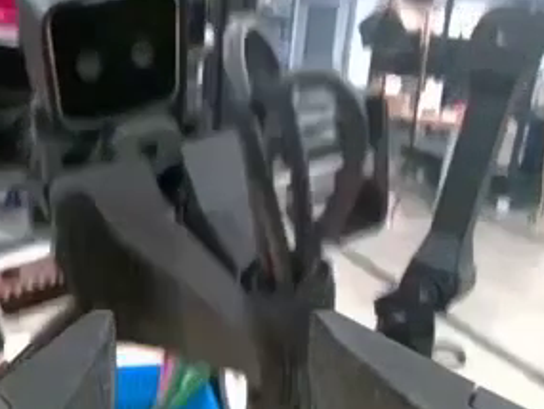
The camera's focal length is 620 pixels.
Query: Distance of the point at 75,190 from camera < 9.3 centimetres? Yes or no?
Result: no
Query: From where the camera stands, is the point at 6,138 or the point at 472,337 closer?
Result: The point at 6,138 is closer to the camera.
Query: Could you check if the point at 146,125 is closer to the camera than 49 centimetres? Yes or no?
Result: yes
